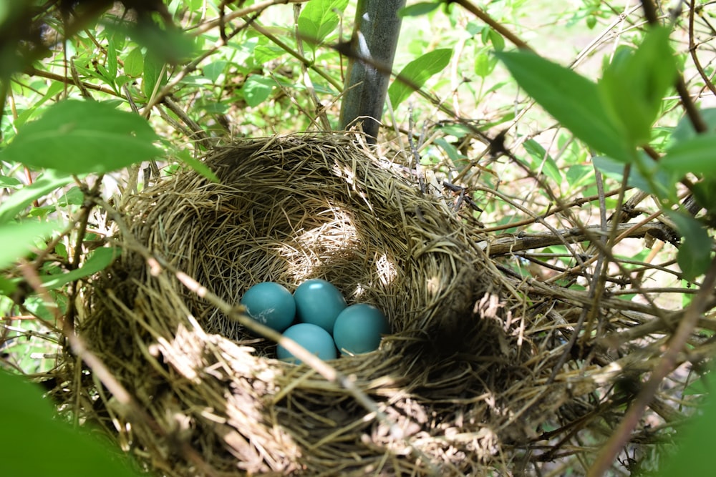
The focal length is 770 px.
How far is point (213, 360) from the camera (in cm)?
25.4
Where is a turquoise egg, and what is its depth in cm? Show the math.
Position in the image: (308, 342)
Edges: (278, 345), (333, 342)
Size in the image = √((333 - 278)² + (345 - 342)²) = 55 px
Physical size ≈ 2.3 cm
Depth = focal length · physical size / size in the image = 770 · 2.3 / 55 = 32.2 cm
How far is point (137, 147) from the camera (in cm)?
20.1
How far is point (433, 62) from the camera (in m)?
0.310
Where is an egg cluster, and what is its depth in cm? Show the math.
Position in the image: (316, 318)
Edges: (241, 298), (387, 332)
Size in the image = √((387 - 241)² + (332 - 298)²) = 150 px
Physical size ≈ 6.5 cm
Depth = focal length · physical size / size in the image = 770 · 6.5 / 150 = 33.4 cm
